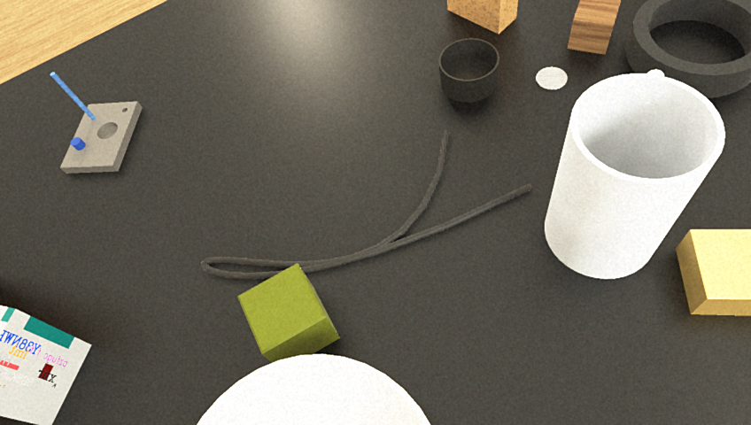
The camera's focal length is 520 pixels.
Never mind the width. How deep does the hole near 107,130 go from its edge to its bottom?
6 mm
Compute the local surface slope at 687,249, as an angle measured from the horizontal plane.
90 deg
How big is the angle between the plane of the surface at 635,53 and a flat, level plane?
90 deg
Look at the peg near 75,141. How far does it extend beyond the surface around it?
7 mm
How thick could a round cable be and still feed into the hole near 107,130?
19 mm
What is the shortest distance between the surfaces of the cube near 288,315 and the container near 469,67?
192 mm
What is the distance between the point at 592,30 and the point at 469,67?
99 mm
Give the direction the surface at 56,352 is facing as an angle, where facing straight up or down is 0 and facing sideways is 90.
90 deg
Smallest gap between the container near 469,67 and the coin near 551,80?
31 mm
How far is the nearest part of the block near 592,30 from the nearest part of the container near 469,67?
64 mm
